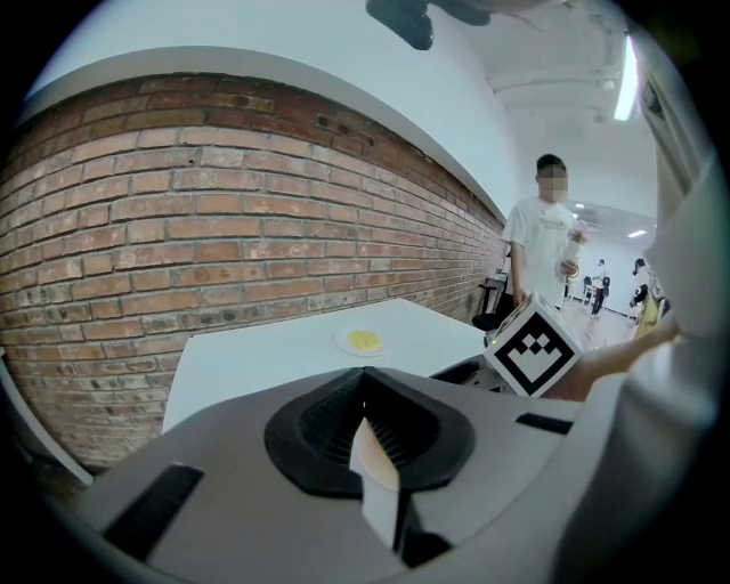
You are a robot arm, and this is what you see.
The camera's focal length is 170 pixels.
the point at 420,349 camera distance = 41.2 cm
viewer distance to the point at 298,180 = 40.9 cm
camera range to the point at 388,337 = 46.2 cm
